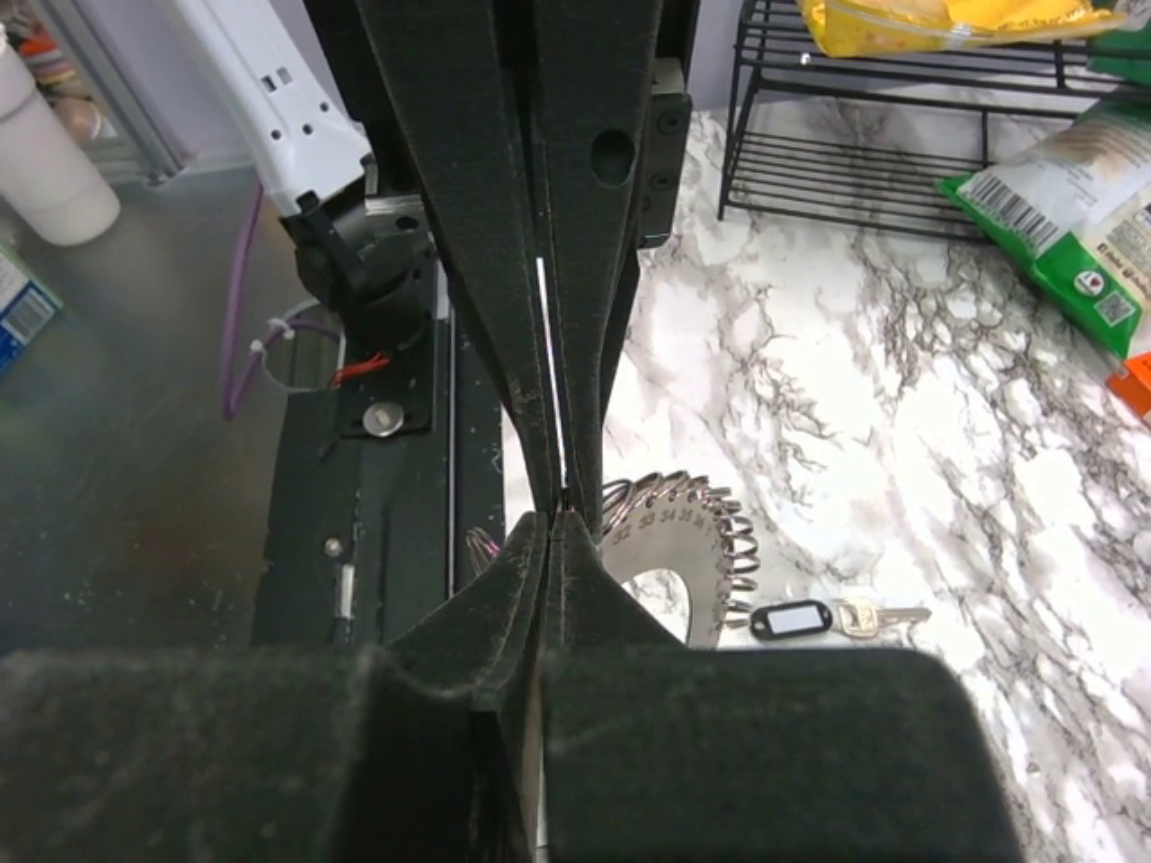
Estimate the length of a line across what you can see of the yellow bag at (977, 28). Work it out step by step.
Real size ≈ 17.0 cm
Opposite edges: (810, 28), (1108, 28)
Apparent size = 1108 − 810 = 298 px
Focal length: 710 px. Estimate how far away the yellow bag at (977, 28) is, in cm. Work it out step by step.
Distance from the camera = focal length × real size / apparent size = 710 × 17.0 / 298 = 40.5 cm
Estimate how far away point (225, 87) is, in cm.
39.8
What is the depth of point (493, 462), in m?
0.498
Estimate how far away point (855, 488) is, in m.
0.464
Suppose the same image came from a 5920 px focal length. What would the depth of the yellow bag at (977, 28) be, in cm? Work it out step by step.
Distance from the camera = focal length × real size / apparent size = 5920 × 17.0 / 298 = 337.7 cm
